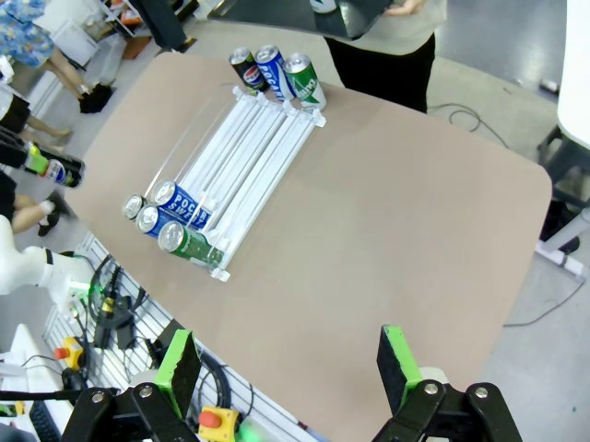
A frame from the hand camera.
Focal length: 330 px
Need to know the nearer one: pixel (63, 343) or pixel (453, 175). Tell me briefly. Between pixel (453, 175) and pixel (63, 343), the nearer to the camera turns out to be pixel (453, 175).
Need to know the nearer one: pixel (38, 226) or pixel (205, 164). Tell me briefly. Between pixel (205, 164) and pixel (38, 226), the nearer to the camera turns out to be pixel (205, 164).
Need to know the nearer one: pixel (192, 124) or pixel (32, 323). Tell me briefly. Between pixel (32, 323) and pixel (192, 124), the nearer to the camera turns out to be pixel (192, 124).
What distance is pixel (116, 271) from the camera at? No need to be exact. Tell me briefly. Pixel (116, 271) has a depth from the camera of 35 in.
